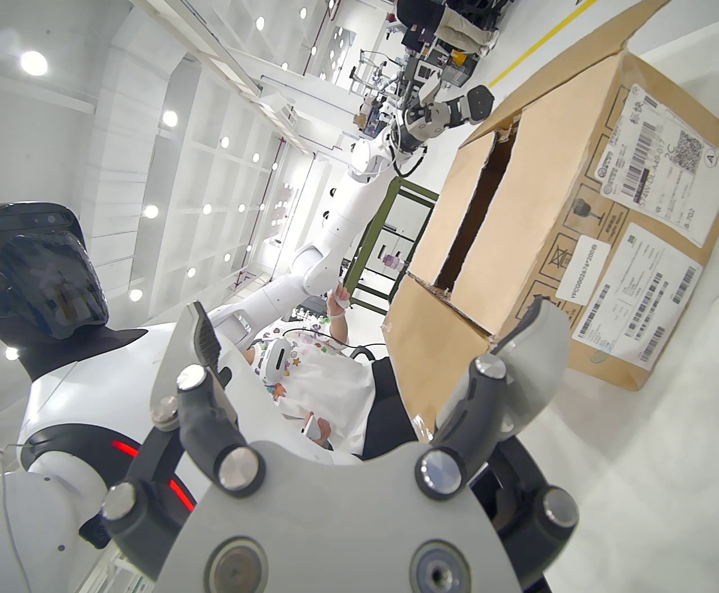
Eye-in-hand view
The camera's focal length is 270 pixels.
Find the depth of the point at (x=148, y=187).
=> 4.57 m.
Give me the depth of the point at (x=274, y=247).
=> 7.51 m.
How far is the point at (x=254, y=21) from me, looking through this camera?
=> 4.64 m.
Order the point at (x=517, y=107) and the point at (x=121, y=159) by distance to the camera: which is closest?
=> The point at (x=517, y=107).
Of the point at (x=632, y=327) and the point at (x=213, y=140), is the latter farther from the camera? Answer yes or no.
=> Yes.
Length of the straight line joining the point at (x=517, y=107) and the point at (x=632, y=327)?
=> 0.25 m.
